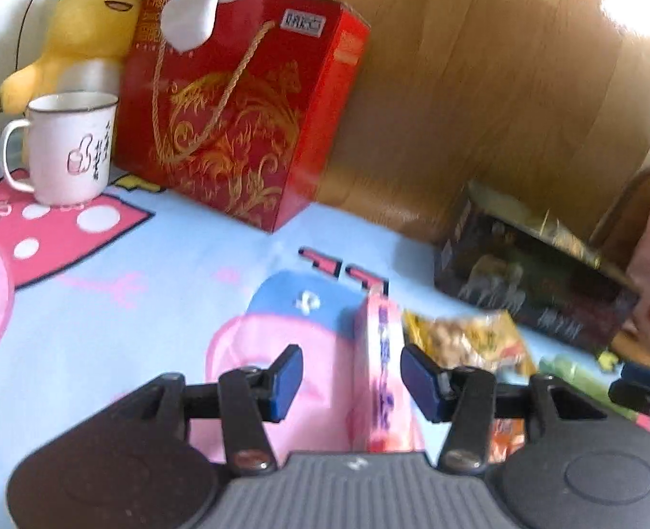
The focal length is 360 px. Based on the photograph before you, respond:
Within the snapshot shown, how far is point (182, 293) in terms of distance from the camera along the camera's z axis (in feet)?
0.705

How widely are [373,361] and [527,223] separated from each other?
0.907 feet

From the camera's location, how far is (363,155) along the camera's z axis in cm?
38.8

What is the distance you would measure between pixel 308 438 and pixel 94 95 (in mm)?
330

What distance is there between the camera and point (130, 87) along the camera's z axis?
283mm

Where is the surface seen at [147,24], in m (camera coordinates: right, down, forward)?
(-0.173, -0.224, 0.249)

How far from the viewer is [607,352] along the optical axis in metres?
0.299

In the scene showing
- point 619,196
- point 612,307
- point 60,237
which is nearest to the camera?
point 60,237

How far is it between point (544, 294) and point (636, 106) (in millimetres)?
267

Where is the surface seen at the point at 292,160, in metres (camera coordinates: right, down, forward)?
(-0.026, -0.082, 0.274)

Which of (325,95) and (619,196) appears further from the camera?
(619,196)

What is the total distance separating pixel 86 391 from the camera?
0.139 metres

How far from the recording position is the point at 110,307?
18.6 centimetres

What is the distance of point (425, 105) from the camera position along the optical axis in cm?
34.4

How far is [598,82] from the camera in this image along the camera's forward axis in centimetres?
26.8

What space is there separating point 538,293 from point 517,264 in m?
0.037

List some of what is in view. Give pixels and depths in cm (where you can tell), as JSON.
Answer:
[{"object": "long pink snack box", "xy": [383, 372], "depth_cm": 17.7}, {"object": "white mug", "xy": [70, 146], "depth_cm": 22.3}, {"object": "red gift bag", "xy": [238, 103], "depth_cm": 26.2}, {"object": "yellow peanut packet", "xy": [467, 338], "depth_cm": 21.8}, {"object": "yellow plush duck", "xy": [85, 21]}]

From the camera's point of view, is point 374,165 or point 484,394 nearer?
point 484,394
